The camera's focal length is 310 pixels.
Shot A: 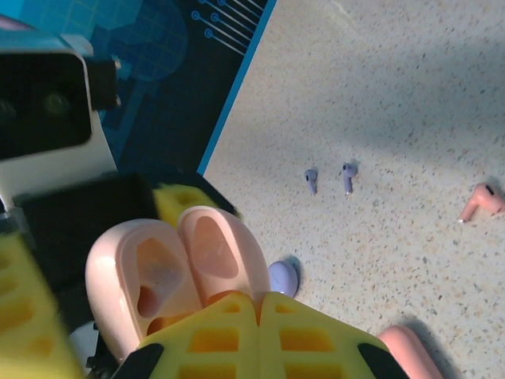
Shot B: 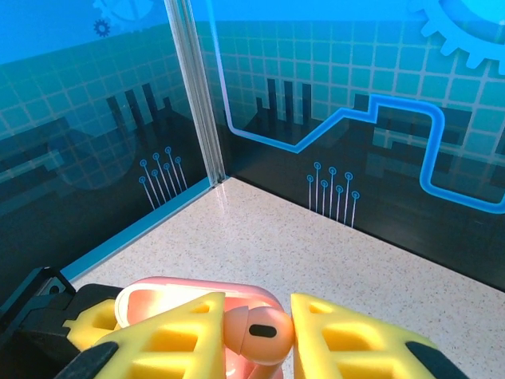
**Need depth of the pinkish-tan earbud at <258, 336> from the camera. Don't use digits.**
eight centimetres

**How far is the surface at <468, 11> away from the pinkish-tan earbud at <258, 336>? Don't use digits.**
forty-seven centimetres

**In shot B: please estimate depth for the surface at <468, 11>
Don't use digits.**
thirty-eight centimetres

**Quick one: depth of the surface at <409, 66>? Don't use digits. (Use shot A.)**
thirty-two centimetres

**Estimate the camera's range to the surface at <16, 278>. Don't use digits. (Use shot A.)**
ten centimetres

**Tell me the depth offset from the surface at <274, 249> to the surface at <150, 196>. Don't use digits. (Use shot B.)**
sixteen centimetres

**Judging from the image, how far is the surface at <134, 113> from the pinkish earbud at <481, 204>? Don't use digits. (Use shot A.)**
sixty-five centimetres

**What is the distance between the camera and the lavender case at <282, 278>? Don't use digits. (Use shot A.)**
thirty-five centimetres

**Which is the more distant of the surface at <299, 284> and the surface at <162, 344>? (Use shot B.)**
the surface at <299, 284>

